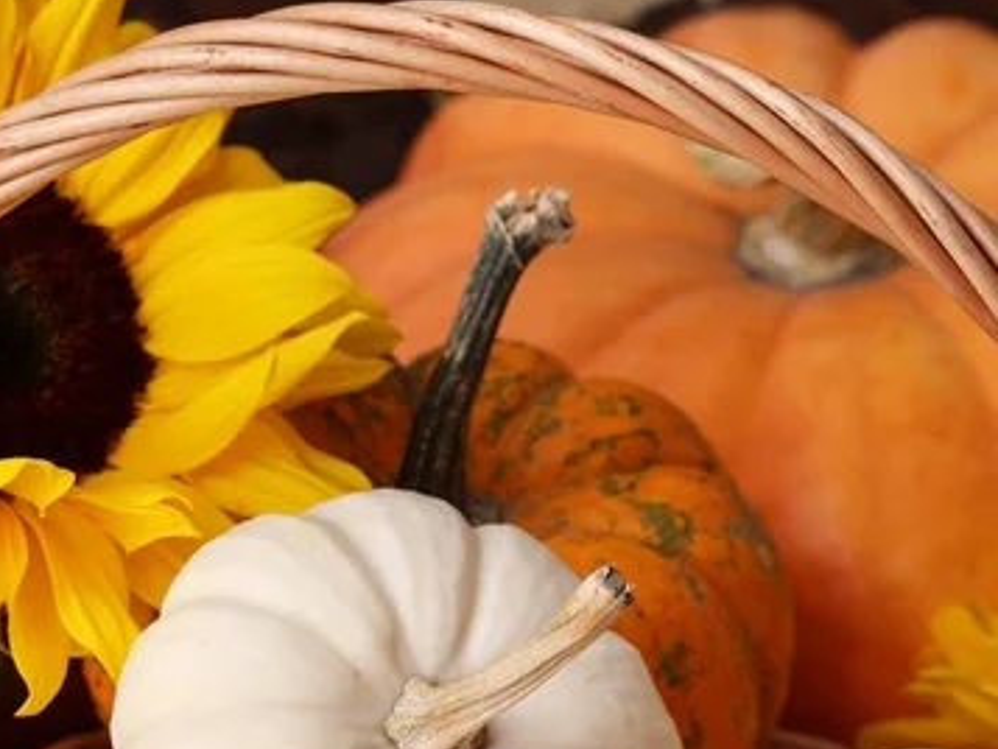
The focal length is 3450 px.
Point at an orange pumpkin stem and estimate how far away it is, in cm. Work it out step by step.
Location: (476, 339)
Edge pixels: (417, 493), (535, 191)
Apparent size = √((535 - 417)² + (493 - 191)²) = 324 px
Actual size ≈ 5.5 cm
Distance from the camera = focal length × actual size / apparent size = 3450 × 5.5 / 324 = 58.6 cm
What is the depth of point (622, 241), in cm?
76.6
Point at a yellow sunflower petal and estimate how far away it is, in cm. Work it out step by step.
Location: (233, 398)
Edge pixels: (116, 454), (364, 317)
Apparent size = √((364 - 116)² + (454 - 317)²) = 283 px
Actual size ≈ 4.7 cm
Distance from the camera = focal length × actual size / apparent size = 3450 × 4.7 / 283 = 57.3 cm
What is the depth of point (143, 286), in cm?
59.4
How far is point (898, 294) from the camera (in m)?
0.731
